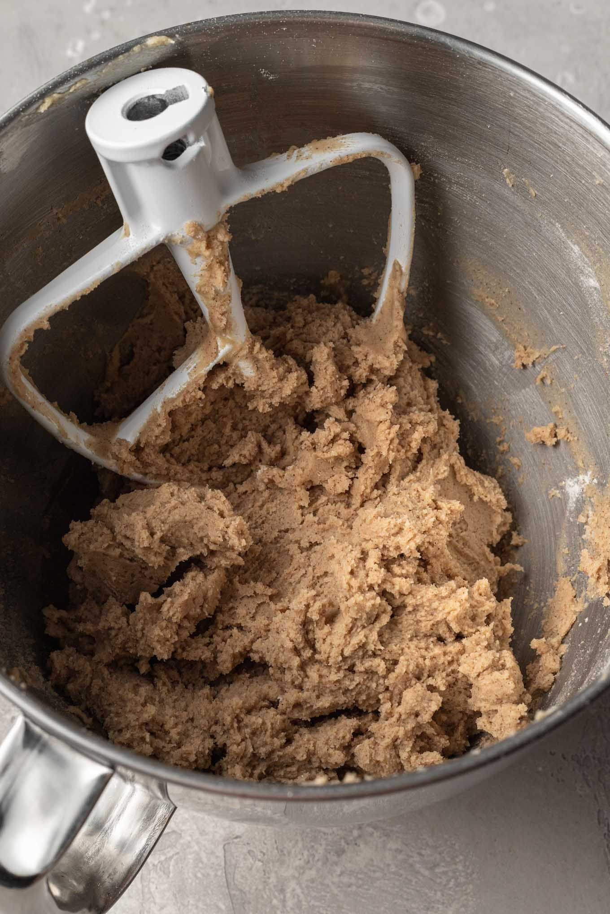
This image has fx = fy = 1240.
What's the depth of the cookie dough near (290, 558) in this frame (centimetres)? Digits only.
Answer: 37.8
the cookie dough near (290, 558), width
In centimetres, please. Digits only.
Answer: 16.5
